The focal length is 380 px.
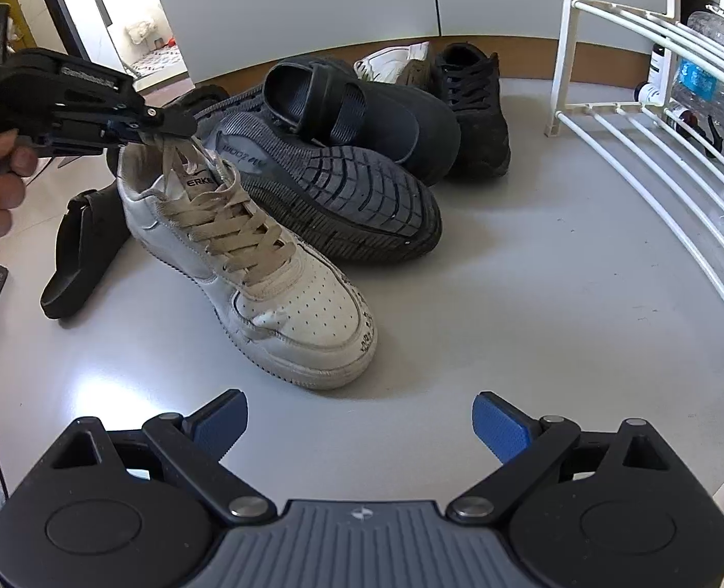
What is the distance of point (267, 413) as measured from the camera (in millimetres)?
289

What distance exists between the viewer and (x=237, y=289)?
0.854 ft

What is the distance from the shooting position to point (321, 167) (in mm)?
308

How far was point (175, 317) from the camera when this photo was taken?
37.3 cm

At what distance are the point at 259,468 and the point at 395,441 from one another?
4.20 inches

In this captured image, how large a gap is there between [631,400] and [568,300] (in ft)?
0.352

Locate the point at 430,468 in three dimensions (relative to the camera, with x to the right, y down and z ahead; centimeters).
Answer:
(4.8, 12.1, 24.0)

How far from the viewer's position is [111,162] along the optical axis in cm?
54.0

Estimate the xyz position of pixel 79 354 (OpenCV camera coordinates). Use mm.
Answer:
(-349, 72, 368)

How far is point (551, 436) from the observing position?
0.251 ft

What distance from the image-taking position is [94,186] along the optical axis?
669 mm

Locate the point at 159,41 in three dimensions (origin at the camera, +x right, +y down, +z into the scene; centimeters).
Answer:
(-148.2, -186.0, 201.5)

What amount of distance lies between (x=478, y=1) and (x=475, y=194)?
40.7 cm

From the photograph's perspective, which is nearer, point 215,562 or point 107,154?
point 215,562

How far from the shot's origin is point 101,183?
66.8cm

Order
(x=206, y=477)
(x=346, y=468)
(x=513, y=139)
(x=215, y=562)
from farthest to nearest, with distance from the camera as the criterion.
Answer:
1. (x=513, y=139)
2. (x=346, y=468)
3. (x=206, y=477)
4. (x=215, y=562)

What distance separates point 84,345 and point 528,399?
484 mm

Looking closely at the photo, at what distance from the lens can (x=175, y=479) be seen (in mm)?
64

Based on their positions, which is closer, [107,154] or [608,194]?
[608,194]

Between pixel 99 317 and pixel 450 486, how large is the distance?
1.460 ft

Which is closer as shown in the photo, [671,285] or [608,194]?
[671,285]

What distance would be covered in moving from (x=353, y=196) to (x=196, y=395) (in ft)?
0.727

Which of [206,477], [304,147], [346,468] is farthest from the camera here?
[304,147]
